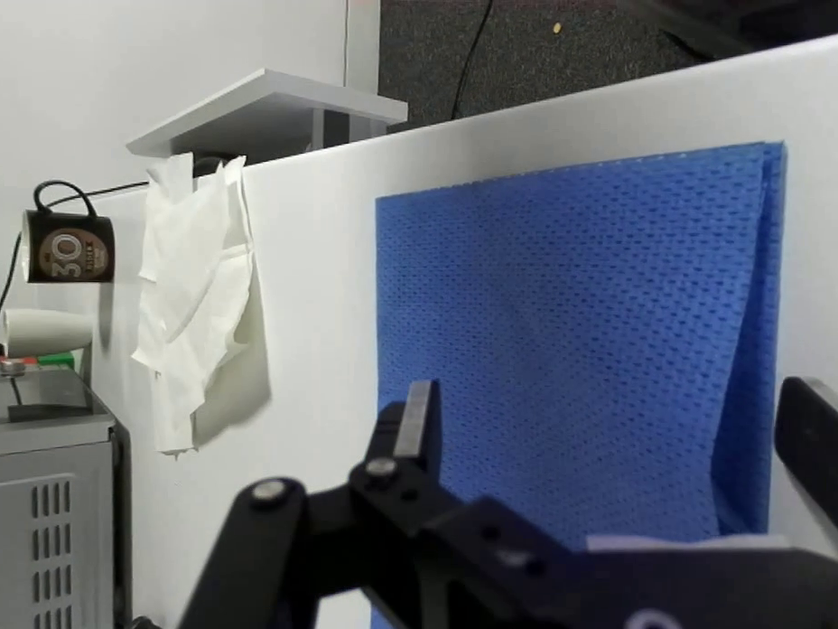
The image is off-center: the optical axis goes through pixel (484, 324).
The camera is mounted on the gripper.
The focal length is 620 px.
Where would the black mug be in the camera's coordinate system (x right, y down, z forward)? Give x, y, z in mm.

-507, -102, 757

